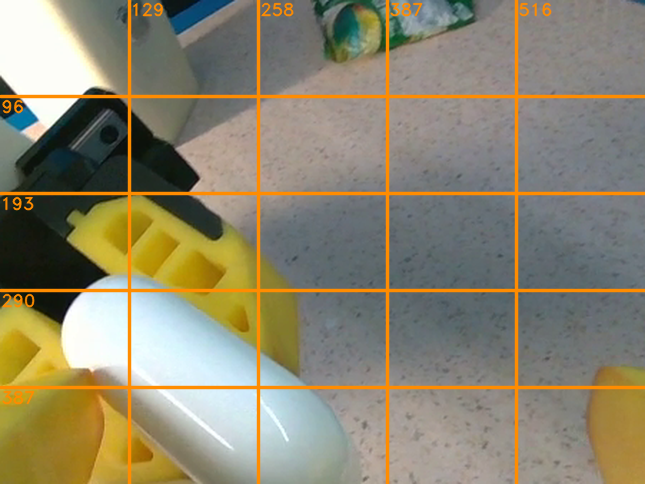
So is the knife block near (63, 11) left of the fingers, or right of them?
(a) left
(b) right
a
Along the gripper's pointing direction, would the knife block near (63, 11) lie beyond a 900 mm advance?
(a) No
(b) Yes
a
